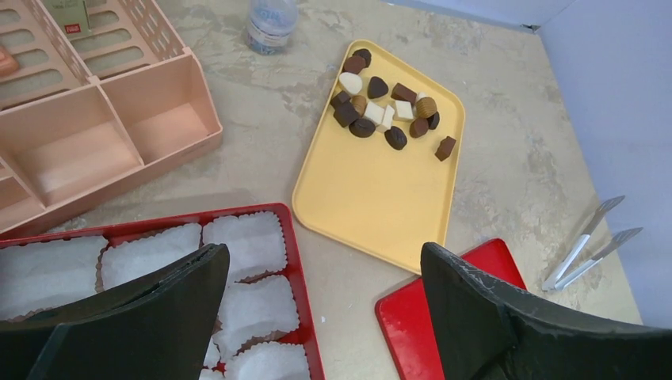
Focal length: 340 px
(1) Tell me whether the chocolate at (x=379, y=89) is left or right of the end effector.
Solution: right
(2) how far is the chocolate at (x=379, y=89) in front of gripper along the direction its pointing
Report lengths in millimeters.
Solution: 355 mm
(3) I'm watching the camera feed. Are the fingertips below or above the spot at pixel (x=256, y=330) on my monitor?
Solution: above
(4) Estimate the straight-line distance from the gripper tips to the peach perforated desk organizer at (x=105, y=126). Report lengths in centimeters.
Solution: 28.7 cm
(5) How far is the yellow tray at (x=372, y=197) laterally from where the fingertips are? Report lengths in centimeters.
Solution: 4.9 cm right
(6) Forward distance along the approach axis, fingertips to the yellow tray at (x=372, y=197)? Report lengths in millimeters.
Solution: 218 mm
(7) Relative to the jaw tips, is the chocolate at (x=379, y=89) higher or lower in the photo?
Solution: higher
